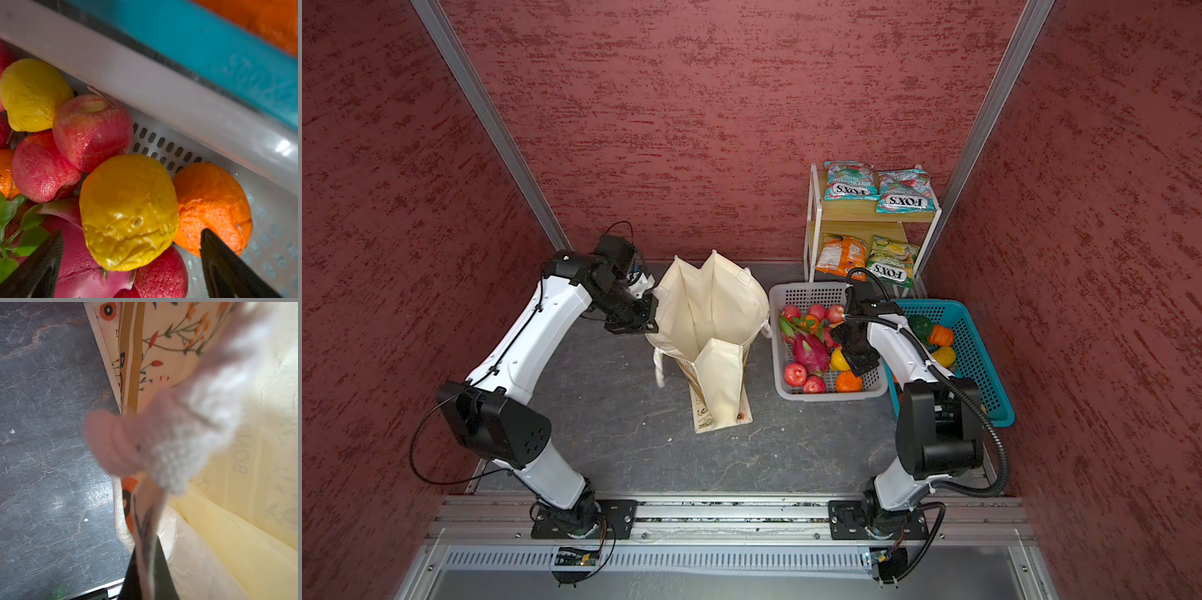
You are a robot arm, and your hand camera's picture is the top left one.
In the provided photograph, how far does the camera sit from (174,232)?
0.347 ft

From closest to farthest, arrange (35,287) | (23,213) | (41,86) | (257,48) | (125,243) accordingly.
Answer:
(257,48)
(35,287)
(125,243)
(41,86)
(23,213)

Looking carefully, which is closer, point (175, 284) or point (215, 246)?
point (215, 246)

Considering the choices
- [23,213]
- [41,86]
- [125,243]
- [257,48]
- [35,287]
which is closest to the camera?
[257,48]

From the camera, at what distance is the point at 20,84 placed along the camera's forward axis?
4.22 inches

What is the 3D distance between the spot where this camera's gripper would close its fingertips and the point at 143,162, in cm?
4.2

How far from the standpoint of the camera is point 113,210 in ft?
0.29

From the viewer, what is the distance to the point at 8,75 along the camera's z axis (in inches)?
4.19

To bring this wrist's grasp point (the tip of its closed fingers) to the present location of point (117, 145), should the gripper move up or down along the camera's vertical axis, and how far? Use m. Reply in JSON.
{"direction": "up", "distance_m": 0.050}

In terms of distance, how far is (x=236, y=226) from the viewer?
11.9 cm

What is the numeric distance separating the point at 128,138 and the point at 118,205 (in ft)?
0.17

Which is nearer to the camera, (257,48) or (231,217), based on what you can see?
(257,48)

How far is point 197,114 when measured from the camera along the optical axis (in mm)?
56

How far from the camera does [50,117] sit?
0.12m

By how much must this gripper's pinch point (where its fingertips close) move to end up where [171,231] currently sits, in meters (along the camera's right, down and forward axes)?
(0.025, -0.003, 0.008)

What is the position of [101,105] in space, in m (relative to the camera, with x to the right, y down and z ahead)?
(-0.035, -0.030, 0.119)

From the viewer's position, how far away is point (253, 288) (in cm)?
6.4

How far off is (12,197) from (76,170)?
0.226 feet

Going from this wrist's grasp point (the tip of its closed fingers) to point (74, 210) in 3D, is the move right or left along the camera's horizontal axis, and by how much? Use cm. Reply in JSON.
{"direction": "left", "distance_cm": 5.0}

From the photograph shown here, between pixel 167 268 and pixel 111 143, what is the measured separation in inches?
4.87

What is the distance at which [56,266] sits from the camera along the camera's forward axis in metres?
0.09

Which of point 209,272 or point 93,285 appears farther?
point 93,285

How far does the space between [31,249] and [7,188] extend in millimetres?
66

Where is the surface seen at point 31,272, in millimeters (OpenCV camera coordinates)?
(-49, 48, 65)

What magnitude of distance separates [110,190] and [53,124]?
66mm

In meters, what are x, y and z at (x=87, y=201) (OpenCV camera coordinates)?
(-0.036, 0.029, 0.095)

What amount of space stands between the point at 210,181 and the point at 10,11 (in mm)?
132
